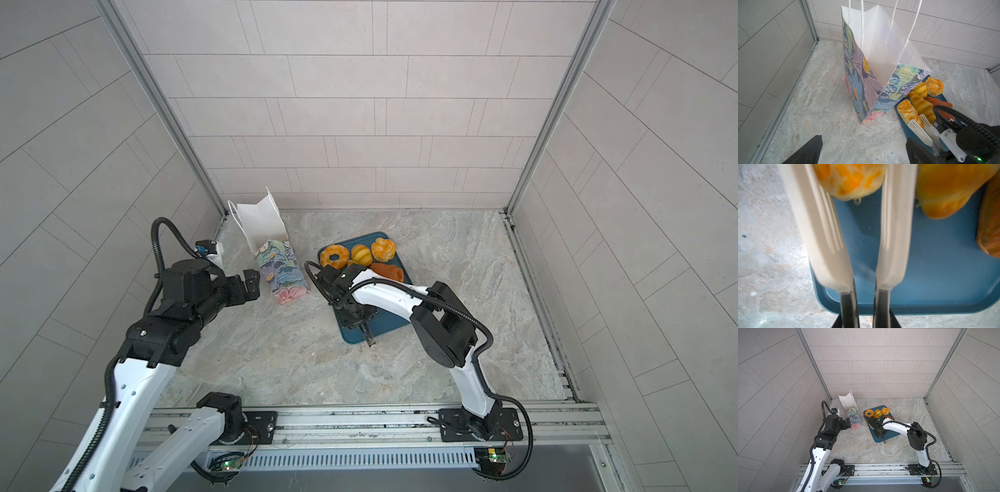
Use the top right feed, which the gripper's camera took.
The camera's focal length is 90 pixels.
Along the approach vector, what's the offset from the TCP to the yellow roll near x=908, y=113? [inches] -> Approximately 8.2 inches.
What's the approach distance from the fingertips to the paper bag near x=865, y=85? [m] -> Approximately 0.103 meters.
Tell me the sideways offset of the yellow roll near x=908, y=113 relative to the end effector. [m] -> Right 0.171 meters.
